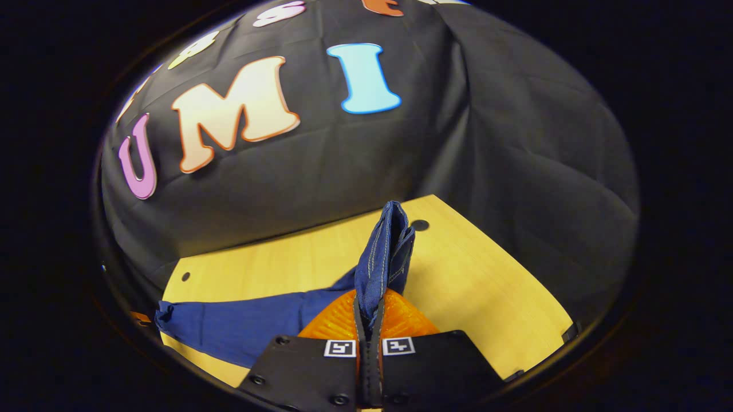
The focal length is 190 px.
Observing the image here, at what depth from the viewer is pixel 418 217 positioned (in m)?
0.428

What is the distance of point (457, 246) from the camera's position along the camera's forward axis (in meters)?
0.315

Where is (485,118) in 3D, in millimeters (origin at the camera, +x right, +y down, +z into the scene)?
(410, -361, 466)

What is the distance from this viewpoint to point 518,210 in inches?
19.02

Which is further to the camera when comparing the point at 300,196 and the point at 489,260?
the point at 300,196

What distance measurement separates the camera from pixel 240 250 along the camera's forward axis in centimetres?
40.1

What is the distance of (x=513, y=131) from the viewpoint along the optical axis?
0.394 metres

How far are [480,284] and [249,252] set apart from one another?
507mm

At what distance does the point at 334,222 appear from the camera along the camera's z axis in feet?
1.574

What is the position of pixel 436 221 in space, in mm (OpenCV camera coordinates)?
(160, 28, 403)

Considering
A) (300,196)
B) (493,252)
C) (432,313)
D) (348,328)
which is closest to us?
(348,328)

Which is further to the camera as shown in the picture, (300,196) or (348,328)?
(300,196)

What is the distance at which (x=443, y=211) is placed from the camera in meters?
0.437

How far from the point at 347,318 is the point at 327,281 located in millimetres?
227

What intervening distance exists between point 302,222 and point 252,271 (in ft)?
0.622

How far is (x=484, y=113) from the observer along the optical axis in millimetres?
460

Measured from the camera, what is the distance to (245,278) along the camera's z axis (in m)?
0.308

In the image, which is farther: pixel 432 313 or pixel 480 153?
pixel 480 153

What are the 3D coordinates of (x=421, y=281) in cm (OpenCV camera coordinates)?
(8.5, 12.7, 26.2)

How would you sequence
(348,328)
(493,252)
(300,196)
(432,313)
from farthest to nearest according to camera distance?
(300,196) > (493,252) > (432,313) > (348,328)

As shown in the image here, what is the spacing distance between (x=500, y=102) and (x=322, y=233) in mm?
719

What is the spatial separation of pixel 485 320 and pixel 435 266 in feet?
0.463

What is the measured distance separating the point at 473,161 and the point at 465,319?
60.4 cm
